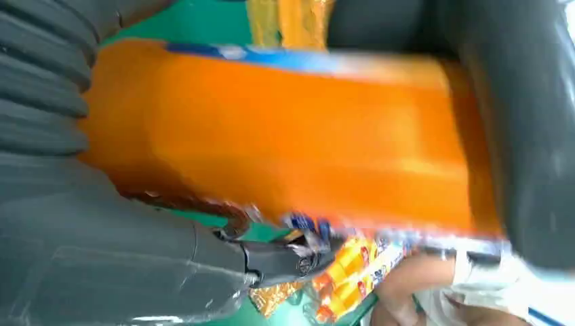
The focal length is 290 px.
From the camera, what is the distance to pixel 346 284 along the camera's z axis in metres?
0.463

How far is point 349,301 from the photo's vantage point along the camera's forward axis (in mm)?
467

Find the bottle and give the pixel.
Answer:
(285, 136)

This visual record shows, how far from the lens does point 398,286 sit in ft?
2.019
